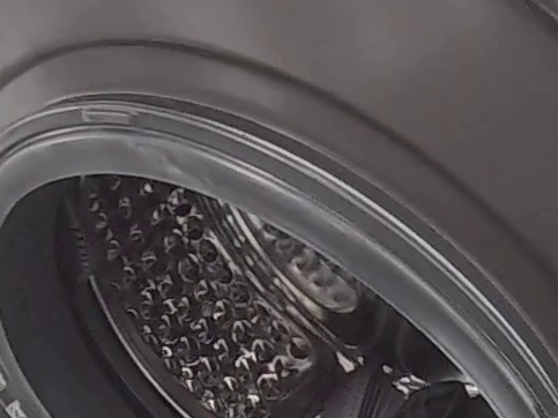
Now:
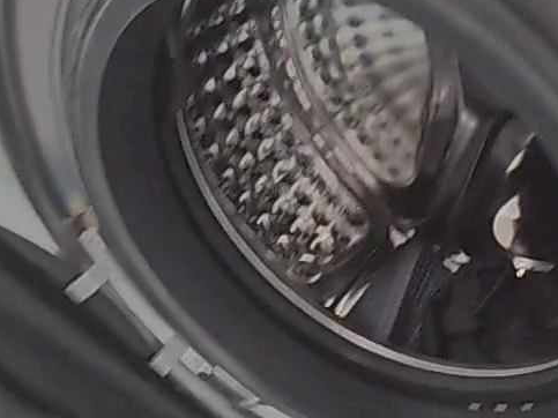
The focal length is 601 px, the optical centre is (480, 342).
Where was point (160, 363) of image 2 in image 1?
out of view
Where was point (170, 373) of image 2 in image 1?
out of view
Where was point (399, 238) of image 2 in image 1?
[347, 365]
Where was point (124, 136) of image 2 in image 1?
[32, 314]
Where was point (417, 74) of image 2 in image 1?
hidden
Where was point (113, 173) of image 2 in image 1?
[25, 352]
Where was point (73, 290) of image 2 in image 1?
out of view
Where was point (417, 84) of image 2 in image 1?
hidden
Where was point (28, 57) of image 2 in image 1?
out of view
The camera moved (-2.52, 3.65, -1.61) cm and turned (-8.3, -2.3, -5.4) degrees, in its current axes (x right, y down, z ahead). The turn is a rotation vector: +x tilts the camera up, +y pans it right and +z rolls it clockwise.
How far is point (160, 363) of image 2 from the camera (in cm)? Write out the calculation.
Match in image 1: out of view, so can't triangulate
Estimated depth ≈ 39.7 cm
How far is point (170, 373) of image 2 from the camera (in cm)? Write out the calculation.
Match in image 1: out of view, so can't triangulate
Estimated depth ≈ 40.9 cm
